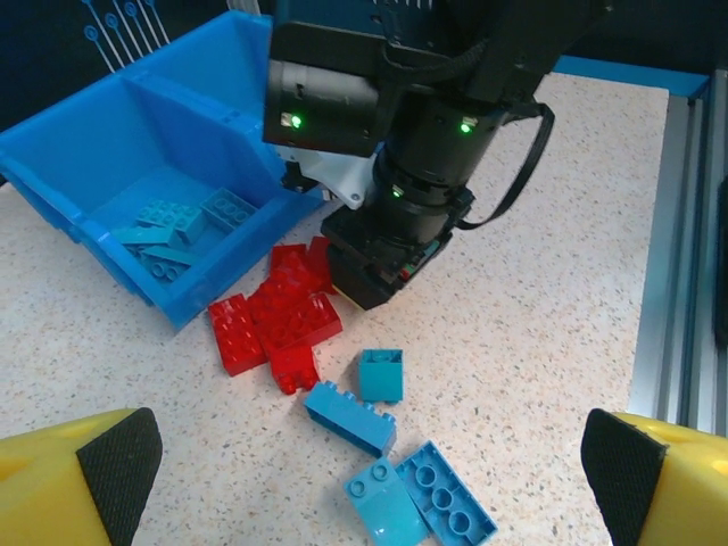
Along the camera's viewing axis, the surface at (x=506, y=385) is 13.1 in out.
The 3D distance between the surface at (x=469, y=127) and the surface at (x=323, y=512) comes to 10.0 in.
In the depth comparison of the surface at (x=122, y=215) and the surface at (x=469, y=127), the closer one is the surface at (x=469, y=127).
